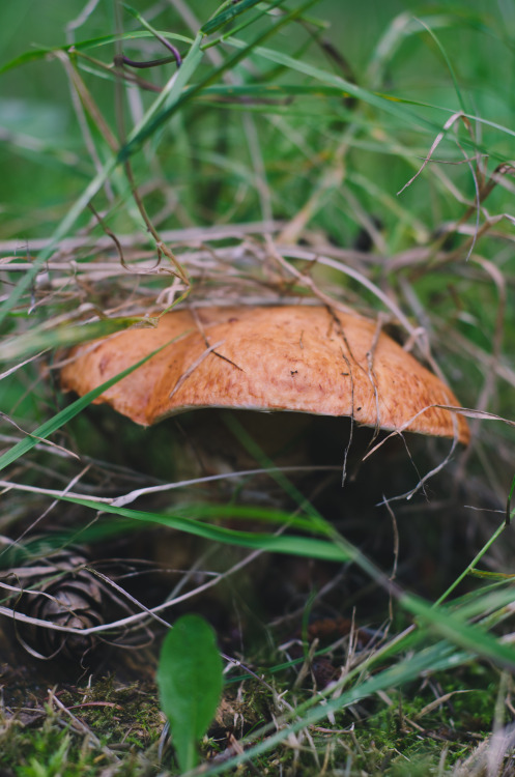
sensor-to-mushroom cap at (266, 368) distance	15.5 cm
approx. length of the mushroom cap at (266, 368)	10.0 cm
